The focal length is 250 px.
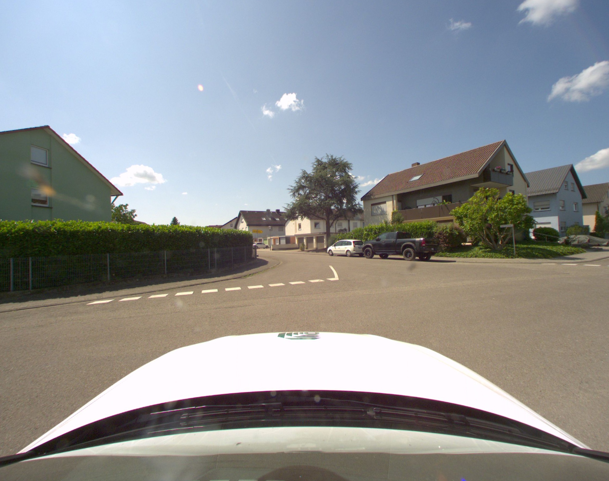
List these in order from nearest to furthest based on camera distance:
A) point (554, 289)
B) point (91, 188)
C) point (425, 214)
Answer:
point (554, 289), point (91, 188), point (425, 214)

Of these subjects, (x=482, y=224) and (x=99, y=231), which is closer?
(x=99, y=231)

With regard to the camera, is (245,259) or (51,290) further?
(245,259)

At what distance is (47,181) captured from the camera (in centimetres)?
1672

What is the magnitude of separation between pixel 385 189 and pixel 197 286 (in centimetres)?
2797

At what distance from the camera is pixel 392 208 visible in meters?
30.3

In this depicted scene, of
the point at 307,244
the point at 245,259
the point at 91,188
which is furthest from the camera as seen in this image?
the point at 307,244

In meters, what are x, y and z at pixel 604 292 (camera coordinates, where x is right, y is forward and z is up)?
(6.79, 6.06, -1.17)

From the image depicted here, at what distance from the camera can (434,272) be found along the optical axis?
10.7 m

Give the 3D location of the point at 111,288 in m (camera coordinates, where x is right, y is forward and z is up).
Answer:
(-7.16, 9.20, -1.76)

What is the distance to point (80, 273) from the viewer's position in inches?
365

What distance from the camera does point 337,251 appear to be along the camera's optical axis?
24903 millimetres

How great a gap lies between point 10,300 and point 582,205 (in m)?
69.5

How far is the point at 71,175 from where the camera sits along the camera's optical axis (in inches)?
718

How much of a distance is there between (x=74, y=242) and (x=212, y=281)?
5169 millimetres

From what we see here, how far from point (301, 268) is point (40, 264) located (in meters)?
10.6

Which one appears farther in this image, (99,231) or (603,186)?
(603,186)

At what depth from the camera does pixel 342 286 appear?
7.91m

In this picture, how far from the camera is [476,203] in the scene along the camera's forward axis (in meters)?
18.3

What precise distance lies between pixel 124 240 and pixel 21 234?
2950mm

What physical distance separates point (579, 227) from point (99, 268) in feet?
156

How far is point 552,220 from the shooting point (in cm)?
3389

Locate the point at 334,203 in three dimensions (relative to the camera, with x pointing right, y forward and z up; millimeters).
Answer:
(3880, 33255, 4763)
